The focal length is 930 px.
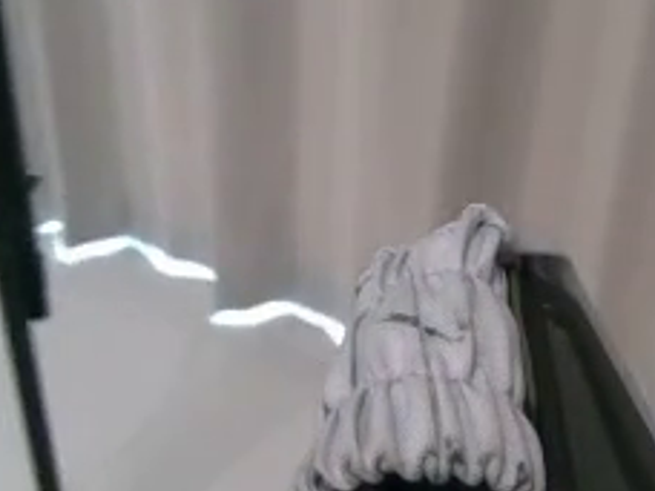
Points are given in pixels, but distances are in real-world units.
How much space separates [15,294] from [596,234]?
2.480 ft

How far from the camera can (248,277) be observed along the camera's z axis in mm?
1655

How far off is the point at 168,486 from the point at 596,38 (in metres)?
0.838

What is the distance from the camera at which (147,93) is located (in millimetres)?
1672

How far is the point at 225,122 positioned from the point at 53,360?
480mm

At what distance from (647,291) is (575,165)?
20.4cm

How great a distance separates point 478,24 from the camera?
124.1cm

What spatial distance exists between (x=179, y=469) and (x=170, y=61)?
67.3cm

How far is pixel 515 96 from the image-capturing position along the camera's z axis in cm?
127.1

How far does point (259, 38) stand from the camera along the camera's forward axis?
4.859 feet

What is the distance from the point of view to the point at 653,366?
4.283 feet

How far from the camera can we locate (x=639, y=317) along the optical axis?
1.291m

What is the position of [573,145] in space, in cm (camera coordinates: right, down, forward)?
(33.2, -13.5, 125.0)

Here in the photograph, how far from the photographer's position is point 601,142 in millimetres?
1219

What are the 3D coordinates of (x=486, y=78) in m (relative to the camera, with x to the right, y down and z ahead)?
(0.217, -0.223, 1.268)

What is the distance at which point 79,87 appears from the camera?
1733mm

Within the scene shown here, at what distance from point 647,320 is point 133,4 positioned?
0.975 metres

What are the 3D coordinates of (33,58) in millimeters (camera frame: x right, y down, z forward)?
(-510, -323, 1718)
